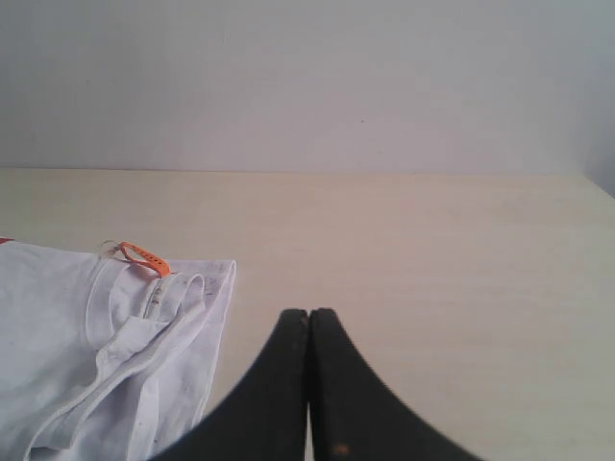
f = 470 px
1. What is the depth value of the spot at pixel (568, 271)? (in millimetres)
From the lens, the spot at pixel (568, 271) is about 483 mm away.
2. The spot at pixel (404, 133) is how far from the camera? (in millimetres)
The camera sees the spot at pixel (404, 133) at a depth of 636 mm.
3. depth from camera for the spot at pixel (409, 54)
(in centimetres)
The spot at pixel (409, 54) is at a depth of 56.8 cm.
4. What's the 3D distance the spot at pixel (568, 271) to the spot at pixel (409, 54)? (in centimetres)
The distance of the spot at pixel (568, 271) from the spot at pixel (409, 54) is about 29.8 cm.
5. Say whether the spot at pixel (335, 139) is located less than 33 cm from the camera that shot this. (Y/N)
N
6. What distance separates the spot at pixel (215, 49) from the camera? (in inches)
In camera coordinates, the spot at pixel (215, 49) has a depth of 22.3 in.
